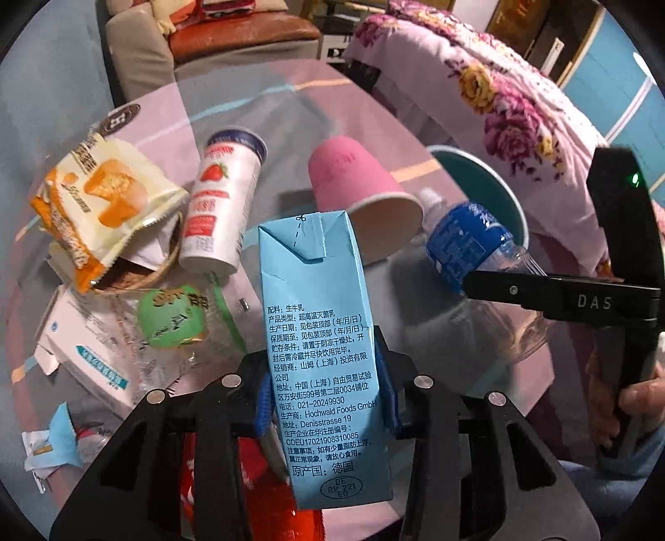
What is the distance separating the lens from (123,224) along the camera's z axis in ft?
0.442

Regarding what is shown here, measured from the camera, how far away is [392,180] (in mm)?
151

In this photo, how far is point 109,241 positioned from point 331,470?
0.183m

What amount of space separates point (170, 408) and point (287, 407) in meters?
0.040

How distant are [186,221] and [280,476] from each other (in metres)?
0.183

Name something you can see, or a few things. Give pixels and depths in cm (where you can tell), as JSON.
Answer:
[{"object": "floral blanket", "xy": [520, 108]}, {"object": "orange snack wrapper", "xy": [104, 200]}, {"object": "green packet", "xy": [173, 316], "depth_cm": 12.2}, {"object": "pink paper cup", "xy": [358, 183], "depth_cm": 14.5}, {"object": "light blue milk carton", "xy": [320, 316], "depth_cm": 8.8}, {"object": "strawberry drink bottle", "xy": [220, 200], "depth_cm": 15.5}]

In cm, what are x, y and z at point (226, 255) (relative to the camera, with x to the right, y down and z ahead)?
(-6.3, -1.0, 15.3)

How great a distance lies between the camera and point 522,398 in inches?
6.65

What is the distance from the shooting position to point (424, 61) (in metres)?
0.428

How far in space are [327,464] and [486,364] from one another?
178 millimetres

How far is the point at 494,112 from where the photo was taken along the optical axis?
0.358 metres

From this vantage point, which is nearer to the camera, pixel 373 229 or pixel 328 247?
pixel 328 247

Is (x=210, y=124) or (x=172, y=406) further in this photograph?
(x=210, y=124)

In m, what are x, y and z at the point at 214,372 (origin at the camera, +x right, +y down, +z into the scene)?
(-0.075, 0.068, 0.151)

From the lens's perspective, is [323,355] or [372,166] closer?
[323,355]

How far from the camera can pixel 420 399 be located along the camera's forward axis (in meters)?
0.069

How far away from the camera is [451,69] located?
1.263 ft

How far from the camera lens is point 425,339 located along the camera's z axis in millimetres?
183
